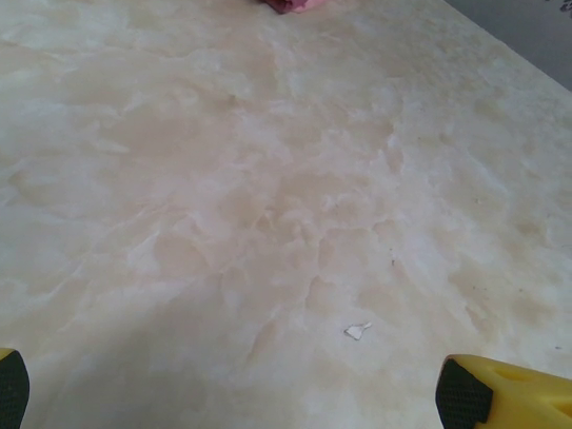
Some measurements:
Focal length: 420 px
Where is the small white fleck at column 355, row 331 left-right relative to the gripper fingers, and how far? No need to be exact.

right 6 cm

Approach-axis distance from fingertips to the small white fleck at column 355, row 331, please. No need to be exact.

8 cm

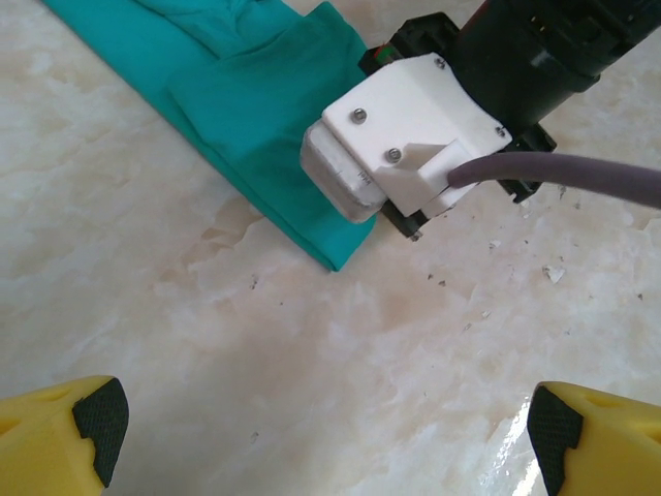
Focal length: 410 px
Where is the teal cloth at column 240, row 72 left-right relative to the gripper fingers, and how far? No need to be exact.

left 7 cm

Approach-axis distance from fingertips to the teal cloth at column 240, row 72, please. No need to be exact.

28 cm

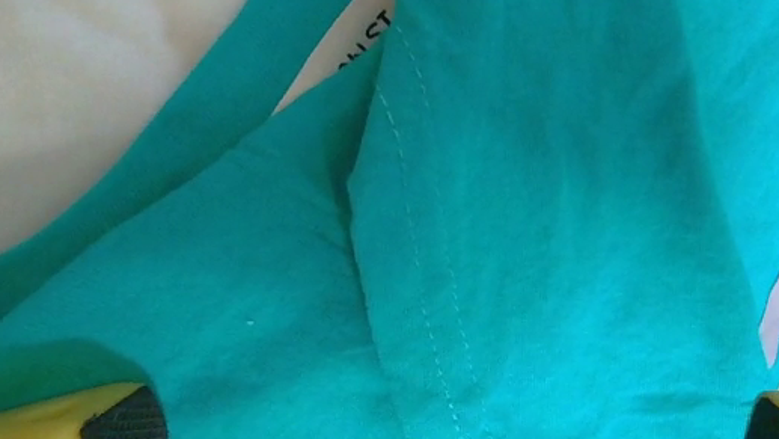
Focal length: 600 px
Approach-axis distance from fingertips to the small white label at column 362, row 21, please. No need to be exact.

3 cm

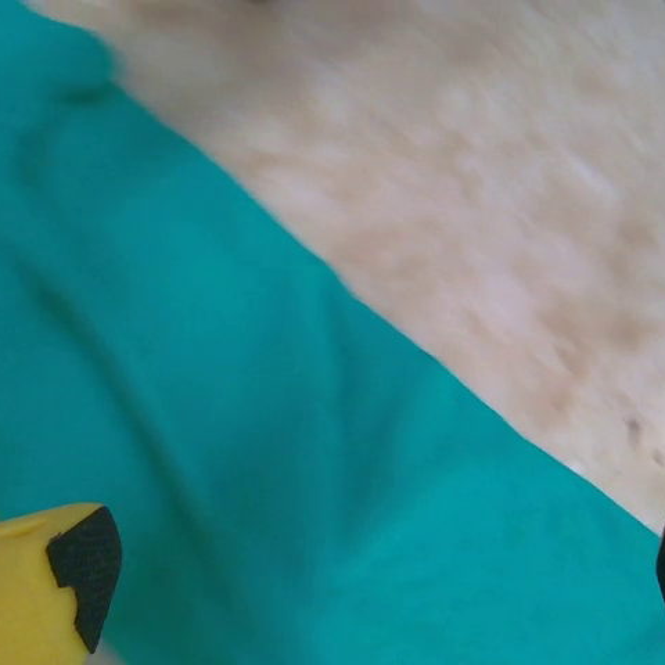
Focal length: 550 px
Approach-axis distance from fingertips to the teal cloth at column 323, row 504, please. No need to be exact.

9 cm

